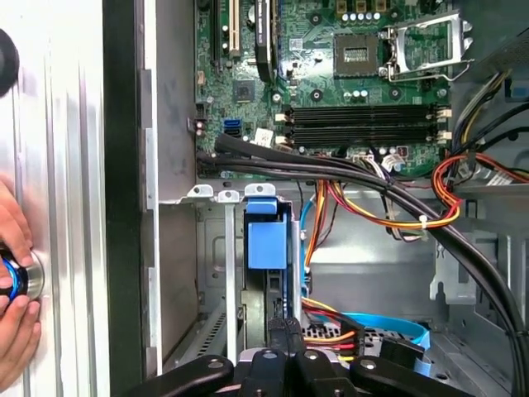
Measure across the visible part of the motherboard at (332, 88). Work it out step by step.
Real span ≈ 24.4 cm
Endpoints: (196, 88), (448, 88)
Span in pixels = 448 − 196 = 252 px
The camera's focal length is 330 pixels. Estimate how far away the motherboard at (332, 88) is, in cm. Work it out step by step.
Distance from the camera = focal length × real span / span in pixels = 330 × 24.4 / 252 = 32.0 cm
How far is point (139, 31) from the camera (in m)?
0.17
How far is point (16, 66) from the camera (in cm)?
35.9
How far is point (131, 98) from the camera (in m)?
0.17
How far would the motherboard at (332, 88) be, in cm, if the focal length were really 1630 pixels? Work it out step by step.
Distance from the camera = focal length × real span / span in pixels = 1630 × 24.4 / 252 = 157.8 cm
